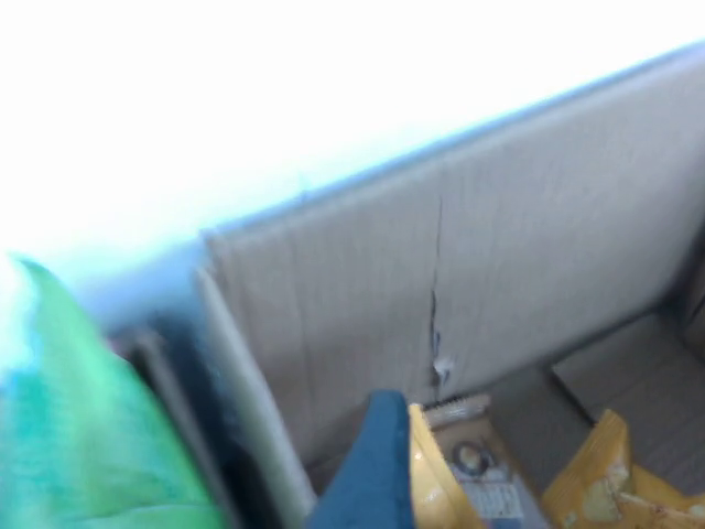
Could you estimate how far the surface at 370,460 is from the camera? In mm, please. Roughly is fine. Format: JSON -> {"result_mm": 86}
